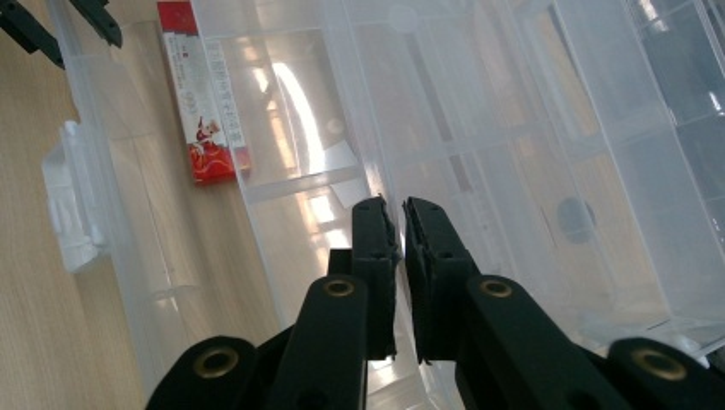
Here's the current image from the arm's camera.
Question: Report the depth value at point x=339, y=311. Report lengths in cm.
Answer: Roughly 6.6 cm from the viewpoint.

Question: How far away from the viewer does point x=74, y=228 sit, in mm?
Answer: 207 mm.

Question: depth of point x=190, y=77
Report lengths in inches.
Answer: Around 11.0 in.

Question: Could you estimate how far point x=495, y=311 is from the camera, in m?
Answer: Its depth is about 0.067 m.

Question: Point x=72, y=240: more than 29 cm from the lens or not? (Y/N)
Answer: N.

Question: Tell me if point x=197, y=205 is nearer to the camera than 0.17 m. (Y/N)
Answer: N.

